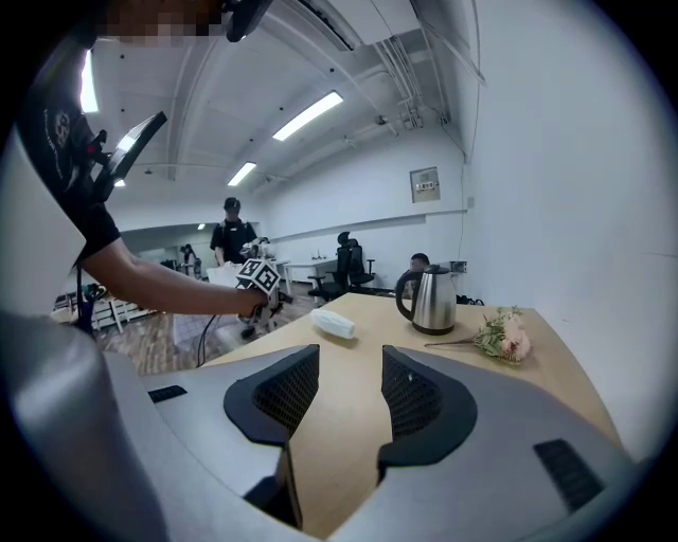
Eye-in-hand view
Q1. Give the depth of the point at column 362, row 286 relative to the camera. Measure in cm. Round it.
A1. ~341 centimetres.

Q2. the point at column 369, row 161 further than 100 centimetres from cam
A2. Yes.

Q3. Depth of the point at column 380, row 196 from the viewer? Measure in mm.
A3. ~2727 millimetres.

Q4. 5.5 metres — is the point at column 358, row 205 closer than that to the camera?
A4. Yes.

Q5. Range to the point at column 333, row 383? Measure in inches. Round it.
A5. ~13 inches.

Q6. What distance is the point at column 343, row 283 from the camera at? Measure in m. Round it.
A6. ~2.12 metres.

